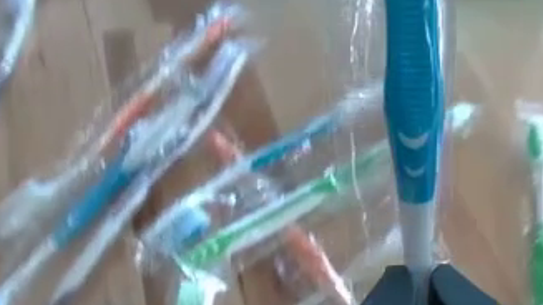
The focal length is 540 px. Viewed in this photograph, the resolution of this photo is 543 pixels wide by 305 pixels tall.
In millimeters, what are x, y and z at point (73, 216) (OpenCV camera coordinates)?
(-96, 32, 288)

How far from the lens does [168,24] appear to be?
1.221 feet

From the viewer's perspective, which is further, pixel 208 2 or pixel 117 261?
pixel 208 2

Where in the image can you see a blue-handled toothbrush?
(410, 77)

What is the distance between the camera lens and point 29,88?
0.348 meters

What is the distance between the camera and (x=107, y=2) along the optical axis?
0.387m

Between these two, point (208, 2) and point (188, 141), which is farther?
point (208, 2)

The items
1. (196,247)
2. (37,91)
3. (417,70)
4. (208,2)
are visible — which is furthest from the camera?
(208,2)

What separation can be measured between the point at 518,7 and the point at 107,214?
30.0cm

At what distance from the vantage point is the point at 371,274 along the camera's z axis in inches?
10.26

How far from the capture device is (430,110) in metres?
0.096

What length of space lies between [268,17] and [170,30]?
2.48 inches

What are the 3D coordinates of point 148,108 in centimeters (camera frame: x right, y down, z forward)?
(-6.7, -2.4, 32.7)

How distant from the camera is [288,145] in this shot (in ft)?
0.997

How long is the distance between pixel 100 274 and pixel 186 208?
0.051 metres

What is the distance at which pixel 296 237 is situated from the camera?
27.3 centimetres

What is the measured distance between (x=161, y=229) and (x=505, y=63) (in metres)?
0.235

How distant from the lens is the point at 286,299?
0.852ft
